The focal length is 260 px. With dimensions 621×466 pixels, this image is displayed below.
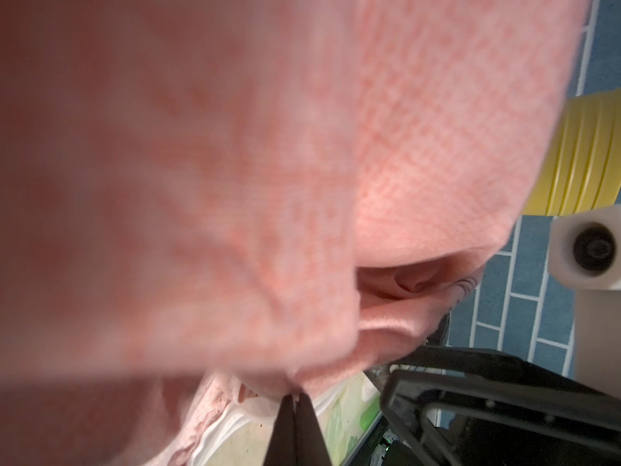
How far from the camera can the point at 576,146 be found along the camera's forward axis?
254mm

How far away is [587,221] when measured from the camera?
11.2 cm

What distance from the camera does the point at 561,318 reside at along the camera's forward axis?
399 millimetres

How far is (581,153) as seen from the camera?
0.825 feet

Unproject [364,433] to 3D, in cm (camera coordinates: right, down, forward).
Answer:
(5.6, 19.8, 26.8)

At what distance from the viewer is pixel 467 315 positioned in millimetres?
480

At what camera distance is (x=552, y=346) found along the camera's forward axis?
1.348ft

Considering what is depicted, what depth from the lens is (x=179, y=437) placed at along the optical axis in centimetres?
9.8

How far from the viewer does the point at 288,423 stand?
73 millimetres

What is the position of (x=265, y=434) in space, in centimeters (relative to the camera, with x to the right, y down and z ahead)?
(-2.7, 11.3, 14.9)

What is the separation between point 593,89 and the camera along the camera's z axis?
35.6cm
